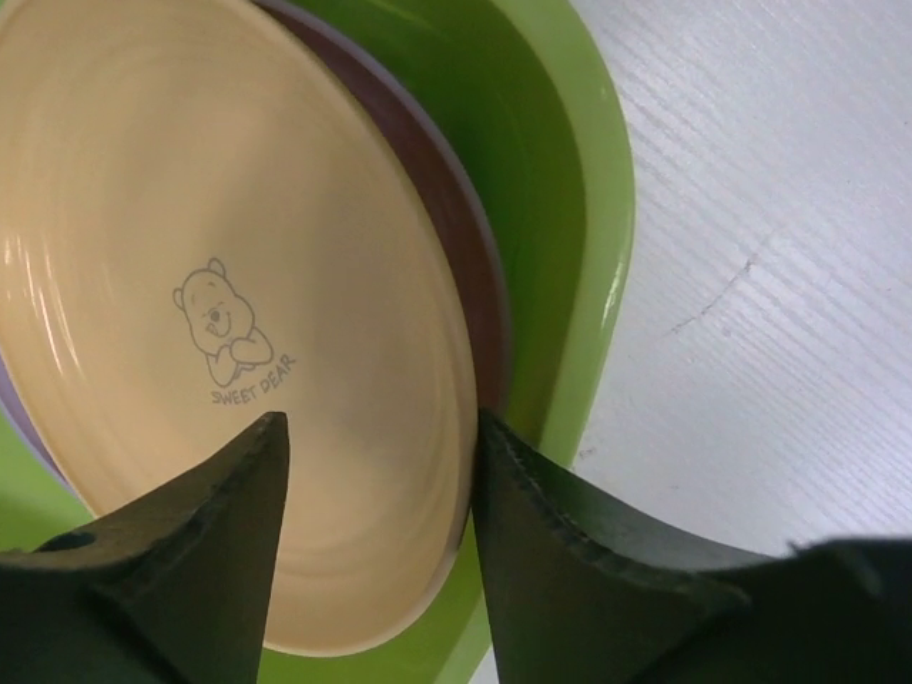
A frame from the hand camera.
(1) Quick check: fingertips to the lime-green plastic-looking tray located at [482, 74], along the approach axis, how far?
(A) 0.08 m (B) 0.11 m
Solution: (A)
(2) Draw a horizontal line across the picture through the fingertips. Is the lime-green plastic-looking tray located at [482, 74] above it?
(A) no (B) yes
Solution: (B)
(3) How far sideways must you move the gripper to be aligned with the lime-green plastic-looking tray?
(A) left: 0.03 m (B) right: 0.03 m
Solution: (B)
